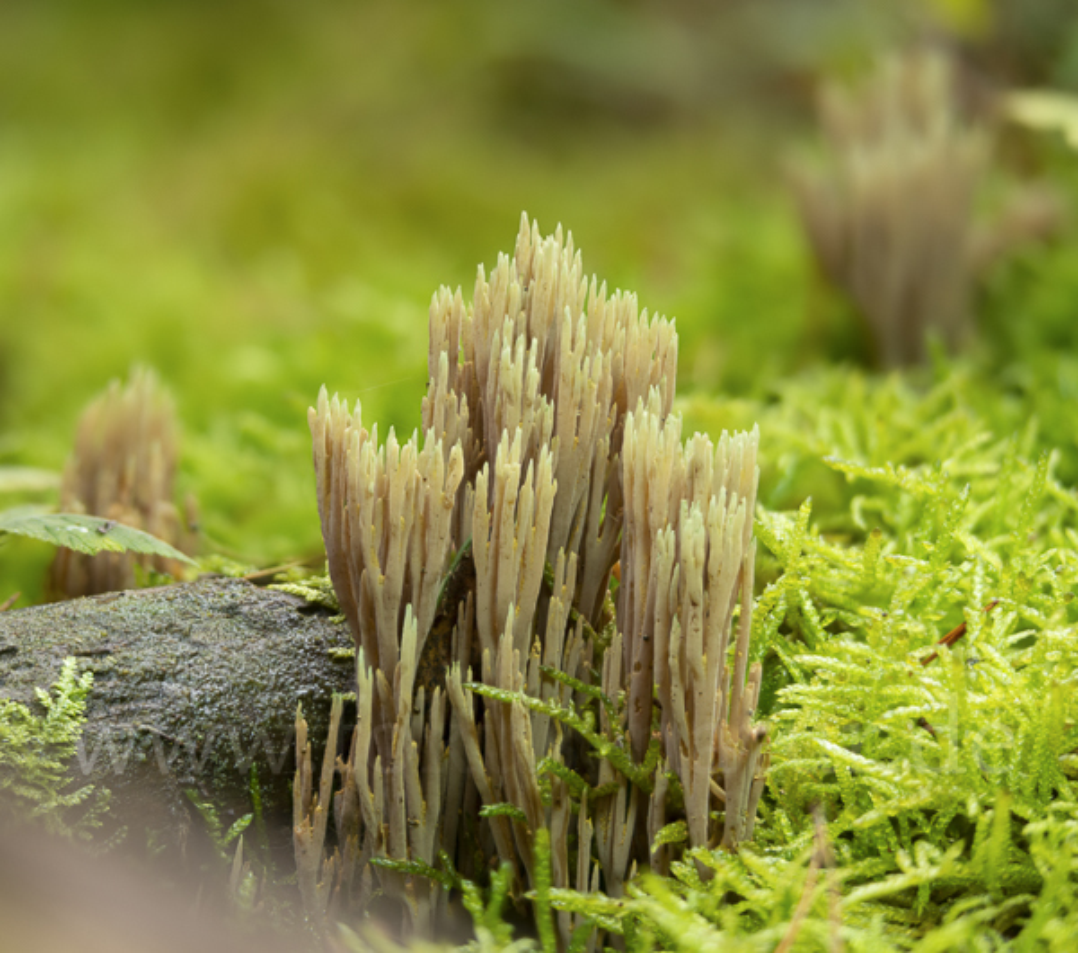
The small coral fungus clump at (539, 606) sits 168 mm from the camera.
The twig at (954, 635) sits 183 mm from the camera.
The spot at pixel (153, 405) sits 241 mm from the camera.
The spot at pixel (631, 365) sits 167 mm from the camera.
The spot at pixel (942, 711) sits 171 mm from the camera.
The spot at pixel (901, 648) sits 180 mm from the camera.
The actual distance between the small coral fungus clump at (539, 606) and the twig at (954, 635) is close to 53 mm.
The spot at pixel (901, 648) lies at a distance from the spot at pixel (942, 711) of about 11 mm.
